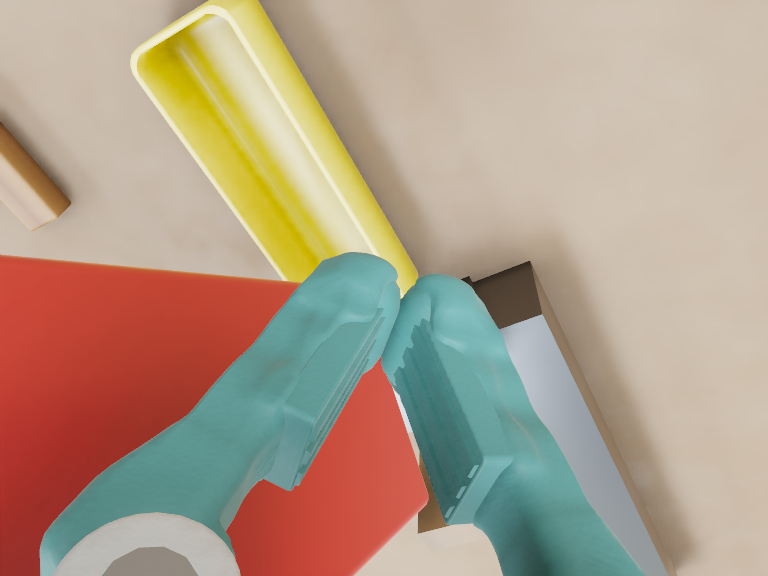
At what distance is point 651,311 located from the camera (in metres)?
0.37

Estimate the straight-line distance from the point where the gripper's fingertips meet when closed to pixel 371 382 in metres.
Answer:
0.09

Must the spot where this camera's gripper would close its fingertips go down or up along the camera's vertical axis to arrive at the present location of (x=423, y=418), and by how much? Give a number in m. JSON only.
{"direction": "down", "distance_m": 0.018}

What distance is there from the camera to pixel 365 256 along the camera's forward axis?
0.362 feet

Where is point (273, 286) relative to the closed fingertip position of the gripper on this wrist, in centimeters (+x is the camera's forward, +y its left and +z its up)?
(4.8, 3.1, 0.4)

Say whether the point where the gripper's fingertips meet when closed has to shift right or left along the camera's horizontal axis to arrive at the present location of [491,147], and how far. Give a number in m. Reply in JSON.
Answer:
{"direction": "right", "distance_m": 0.053}

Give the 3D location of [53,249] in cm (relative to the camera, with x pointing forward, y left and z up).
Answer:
(37.5, 19.5, 2.3)

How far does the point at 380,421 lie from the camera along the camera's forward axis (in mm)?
203

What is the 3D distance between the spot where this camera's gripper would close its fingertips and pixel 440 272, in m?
0.25

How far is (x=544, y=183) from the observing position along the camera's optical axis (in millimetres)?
331

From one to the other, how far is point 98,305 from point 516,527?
78mm

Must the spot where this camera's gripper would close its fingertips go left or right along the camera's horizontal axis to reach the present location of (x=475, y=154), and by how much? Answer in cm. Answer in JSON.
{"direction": "right", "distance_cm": 4.5}

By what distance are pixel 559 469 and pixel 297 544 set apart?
7.1cm

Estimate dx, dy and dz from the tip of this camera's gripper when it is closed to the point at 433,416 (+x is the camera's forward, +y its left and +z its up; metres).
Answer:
(-0.022, -0.006, -0.017)

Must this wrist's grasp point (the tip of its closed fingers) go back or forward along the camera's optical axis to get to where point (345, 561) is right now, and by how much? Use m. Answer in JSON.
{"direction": "forward", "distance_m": 0.031}

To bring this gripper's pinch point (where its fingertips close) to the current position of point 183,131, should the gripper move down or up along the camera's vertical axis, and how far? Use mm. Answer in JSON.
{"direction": "up", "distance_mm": 73}

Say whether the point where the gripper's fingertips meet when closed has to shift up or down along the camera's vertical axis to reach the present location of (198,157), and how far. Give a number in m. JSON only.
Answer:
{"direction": "up", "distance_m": 0.063}

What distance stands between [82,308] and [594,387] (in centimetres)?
36.1

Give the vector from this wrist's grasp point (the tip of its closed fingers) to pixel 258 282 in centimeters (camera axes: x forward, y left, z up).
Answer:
(4.2, 3.4, 0.5)

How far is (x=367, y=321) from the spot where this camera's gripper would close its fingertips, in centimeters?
2.0
